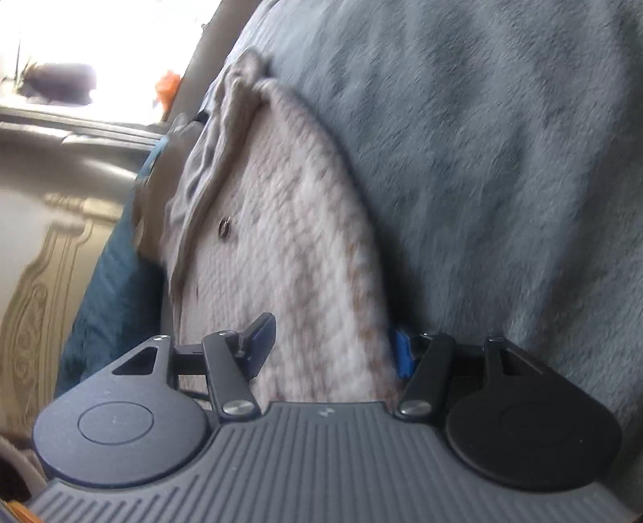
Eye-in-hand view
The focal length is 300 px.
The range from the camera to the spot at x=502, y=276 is 10.7 centimeters.
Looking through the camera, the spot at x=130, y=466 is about 3.6 centimeters away.
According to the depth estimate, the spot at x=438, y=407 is 6.1 centimeters from the camera.
